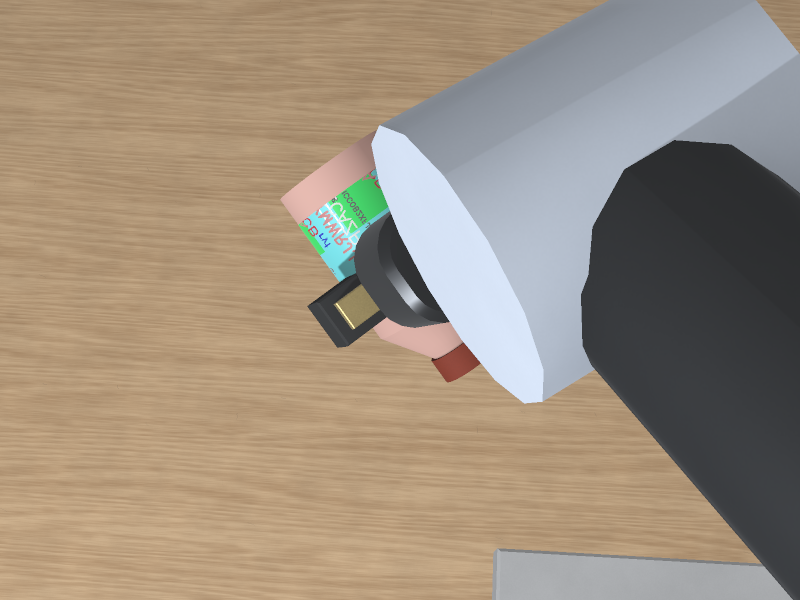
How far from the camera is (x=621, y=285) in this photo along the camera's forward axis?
0.847 ft

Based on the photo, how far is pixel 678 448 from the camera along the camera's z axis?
0.25 meters

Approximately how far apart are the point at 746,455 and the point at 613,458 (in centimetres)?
129.5

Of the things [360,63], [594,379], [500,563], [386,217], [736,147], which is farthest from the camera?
[360,63]

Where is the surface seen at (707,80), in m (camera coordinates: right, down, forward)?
(0.077, -0.055, 0.274)

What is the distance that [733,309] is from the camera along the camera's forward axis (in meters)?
0.24

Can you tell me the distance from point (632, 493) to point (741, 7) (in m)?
1.26

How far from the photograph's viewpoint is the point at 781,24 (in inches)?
67.32

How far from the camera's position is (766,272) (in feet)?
0.78

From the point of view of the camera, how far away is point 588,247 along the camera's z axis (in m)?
0.27

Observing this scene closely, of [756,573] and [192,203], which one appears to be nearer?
[756,573]

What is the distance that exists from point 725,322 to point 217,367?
52.36 inches

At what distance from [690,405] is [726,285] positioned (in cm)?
2.7

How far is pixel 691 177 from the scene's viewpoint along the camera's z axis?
26.1cm

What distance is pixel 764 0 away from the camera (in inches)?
67.84

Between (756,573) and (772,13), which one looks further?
(772,13)

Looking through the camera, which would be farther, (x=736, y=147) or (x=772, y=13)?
(x=772, y=13)

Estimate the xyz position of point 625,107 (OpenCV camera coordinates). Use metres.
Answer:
(0.056, -0.048, 0.272)

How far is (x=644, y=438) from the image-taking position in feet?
4.92

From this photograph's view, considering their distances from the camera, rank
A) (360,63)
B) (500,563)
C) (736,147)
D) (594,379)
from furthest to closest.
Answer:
1. (360,63)
2. (594,379)
3. (500,563)
4. (736,147)

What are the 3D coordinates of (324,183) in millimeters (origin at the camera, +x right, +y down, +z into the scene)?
(-35, -54, 506)

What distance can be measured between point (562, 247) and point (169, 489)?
1282 millimetres

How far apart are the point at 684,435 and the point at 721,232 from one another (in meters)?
0.05
